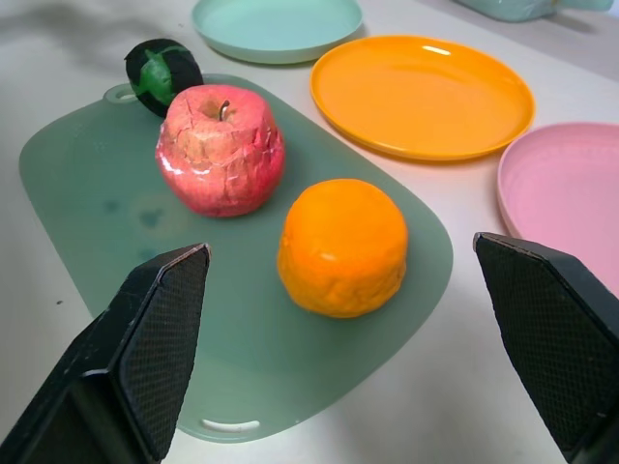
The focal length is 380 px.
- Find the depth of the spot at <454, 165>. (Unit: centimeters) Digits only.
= 28.8
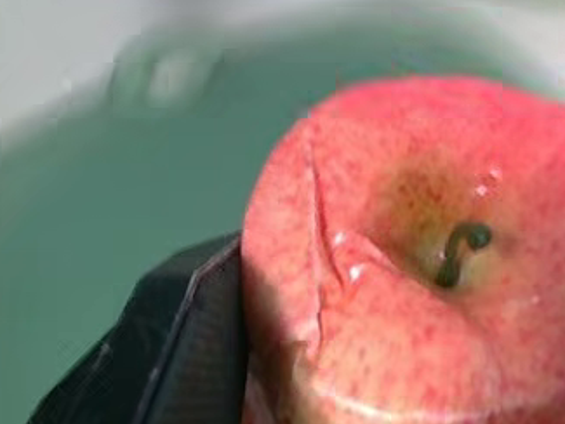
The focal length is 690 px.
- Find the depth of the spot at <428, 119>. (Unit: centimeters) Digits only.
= 9.3
